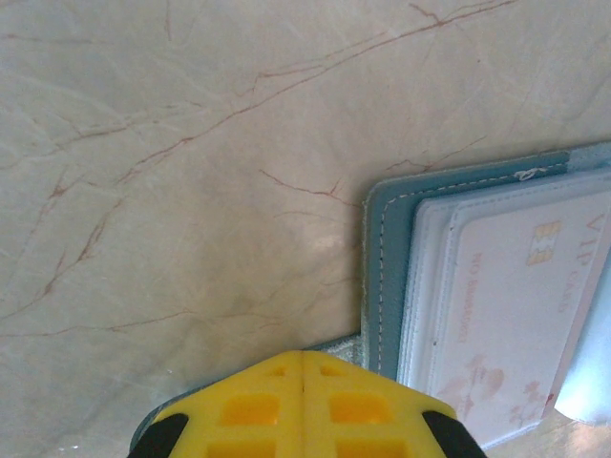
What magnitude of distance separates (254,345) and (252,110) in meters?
0.053

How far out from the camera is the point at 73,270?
67 mm

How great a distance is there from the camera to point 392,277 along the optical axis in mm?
86

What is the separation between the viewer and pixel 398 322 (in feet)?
0.301

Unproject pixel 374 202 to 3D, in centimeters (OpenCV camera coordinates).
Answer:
(1.6, -0.6, 7.9)

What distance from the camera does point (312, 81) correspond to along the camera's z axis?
0.069 meters

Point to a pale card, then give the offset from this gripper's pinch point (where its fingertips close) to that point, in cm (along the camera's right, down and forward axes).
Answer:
[506, 316], offset (5.4, -1.2, 0.7)

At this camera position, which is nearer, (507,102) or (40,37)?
(40,37)

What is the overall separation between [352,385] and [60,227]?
0.060 metres

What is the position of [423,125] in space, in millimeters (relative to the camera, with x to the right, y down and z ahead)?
(27, -23, 81)

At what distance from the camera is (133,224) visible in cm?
6.8

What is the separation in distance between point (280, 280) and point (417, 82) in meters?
0.051

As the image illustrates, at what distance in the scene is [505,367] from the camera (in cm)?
10.8

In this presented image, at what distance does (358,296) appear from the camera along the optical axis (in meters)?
0.093

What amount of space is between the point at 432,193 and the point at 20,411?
96 millimetres

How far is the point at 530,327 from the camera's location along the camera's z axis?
105 millimetres

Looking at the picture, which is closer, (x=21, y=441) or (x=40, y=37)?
(x=40, y=37)

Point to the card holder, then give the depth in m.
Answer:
(387, 248), 0.083 m
